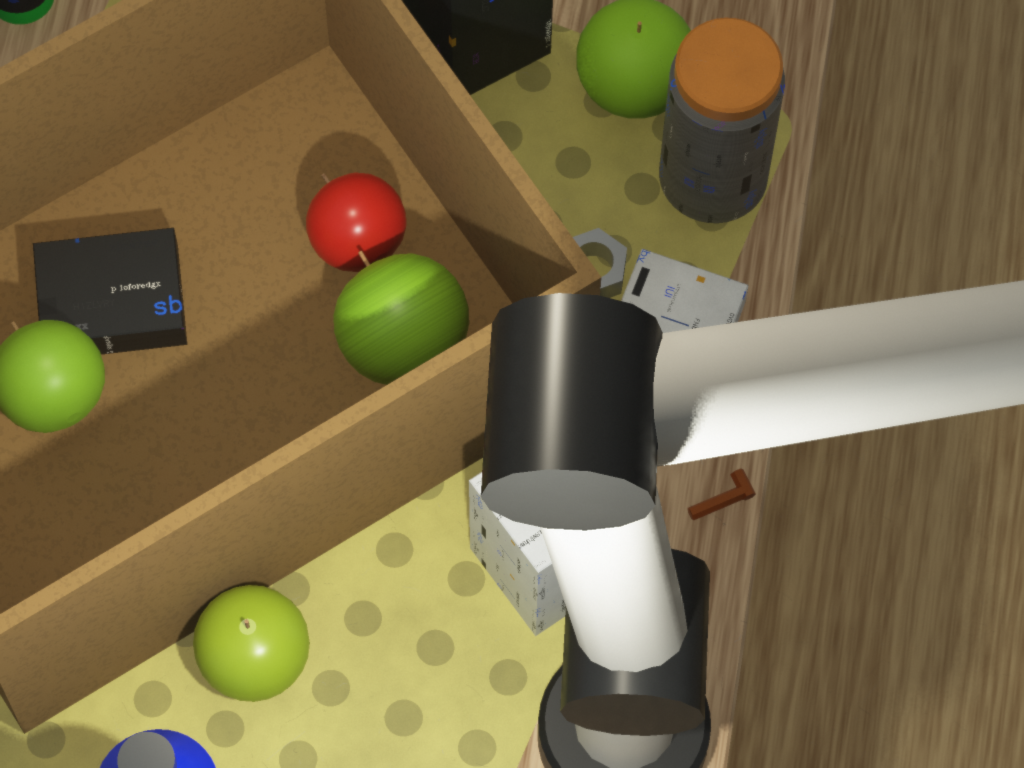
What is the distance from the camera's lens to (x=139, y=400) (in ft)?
6.453

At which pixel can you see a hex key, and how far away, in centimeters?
[725, 497], 194.1 centimeters

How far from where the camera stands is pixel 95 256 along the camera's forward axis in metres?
1.973

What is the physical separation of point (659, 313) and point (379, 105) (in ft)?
0.743

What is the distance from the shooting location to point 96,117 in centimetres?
196.1

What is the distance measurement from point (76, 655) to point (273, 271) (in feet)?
0.979

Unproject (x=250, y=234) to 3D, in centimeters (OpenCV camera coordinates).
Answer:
(-16.3, -9.3, 201.0)

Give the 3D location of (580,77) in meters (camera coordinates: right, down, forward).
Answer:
(0.043, -0.192, 2.018)

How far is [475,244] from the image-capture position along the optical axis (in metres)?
1.997

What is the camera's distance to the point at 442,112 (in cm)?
189.7

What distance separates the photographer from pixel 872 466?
2871 millimetres

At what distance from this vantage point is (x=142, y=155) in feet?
6.663

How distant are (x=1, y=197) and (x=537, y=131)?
0.339 m

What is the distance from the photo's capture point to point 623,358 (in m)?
1.402

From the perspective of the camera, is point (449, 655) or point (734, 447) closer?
point (734, 447)

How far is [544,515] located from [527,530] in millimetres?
387

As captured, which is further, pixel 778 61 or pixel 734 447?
pixel 778 61

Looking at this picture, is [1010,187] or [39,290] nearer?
[39,290]
